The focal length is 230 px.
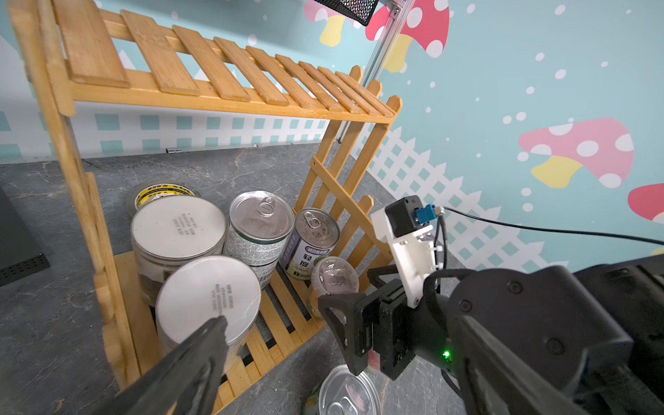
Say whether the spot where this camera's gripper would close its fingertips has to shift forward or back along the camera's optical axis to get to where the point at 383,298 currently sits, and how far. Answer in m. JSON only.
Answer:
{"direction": "forward", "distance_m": 0.124}

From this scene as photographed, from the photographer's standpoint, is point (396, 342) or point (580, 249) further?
point (580, 249)

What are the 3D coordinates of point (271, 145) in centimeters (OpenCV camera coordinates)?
(-19.1, -15.7, 69.5)

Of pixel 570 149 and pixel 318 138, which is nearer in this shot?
pixel 570 149

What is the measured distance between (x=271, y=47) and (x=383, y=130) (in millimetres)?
378

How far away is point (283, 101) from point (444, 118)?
0.637 m

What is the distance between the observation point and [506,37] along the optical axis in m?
0.552

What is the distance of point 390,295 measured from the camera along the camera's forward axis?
225 millimetres

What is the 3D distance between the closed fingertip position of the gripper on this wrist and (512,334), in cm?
9.7

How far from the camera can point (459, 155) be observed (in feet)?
2.189

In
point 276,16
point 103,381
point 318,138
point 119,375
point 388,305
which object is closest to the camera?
point 119,375

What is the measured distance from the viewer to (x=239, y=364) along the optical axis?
0.264 meters

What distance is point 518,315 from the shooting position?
0.123m

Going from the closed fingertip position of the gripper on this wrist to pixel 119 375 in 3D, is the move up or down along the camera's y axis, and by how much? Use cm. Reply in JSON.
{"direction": "down", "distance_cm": 4.4}

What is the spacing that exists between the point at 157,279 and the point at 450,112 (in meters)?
0.734

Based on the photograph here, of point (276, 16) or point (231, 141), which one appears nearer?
point (276, 16)

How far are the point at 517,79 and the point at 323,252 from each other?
608mm

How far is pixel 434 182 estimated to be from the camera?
0.728m

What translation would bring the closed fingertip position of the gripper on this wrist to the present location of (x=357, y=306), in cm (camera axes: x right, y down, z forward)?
(2.0, 3.9, 11.6)

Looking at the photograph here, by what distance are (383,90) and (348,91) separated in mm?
578

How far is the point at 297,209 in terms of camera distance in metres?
0.478

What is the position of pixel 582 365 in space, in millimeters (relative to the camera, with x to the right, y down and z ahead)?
(111, 69, 104)

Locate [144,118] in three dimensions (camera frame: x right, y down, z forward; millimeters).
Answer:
(-363, -148, 441)

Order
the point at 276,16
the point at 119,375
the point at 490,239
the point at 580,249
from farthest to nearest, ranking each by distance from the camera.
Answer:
the point at 490,239, the point at 580,249, the point at 276,16, the point at 119,375

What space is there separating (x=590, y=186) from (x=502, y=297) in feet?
1.982

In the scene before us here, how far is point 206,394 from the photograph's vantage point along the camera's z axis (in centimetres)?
8.7

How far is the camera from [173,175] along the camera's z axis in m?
0.438
